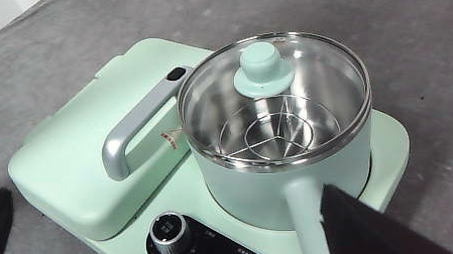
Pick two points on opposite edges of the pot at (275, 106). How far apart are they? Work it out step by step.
True size: about 17.3 cm
Opposite edges: (231, 214), (333, 41)
Apparent size = sqrt((333 - 231)^2 + (214 - 41)^2) = 201 px
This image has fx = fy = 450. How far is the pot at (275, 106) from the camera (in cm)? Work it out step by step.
Depth = focal length * true size / apparent size = 450 * 17.3 / 201 = 38.7 cm
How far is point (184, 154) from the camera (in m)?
0.464
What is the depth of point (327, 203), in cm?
11.7
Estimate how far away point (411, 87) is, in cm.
52.4
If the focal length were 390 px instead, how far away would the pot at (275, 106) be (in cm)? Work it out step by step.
Depth = focal length * true size / apparent size = 390 * 17.3 / 201 = 33.6 cm
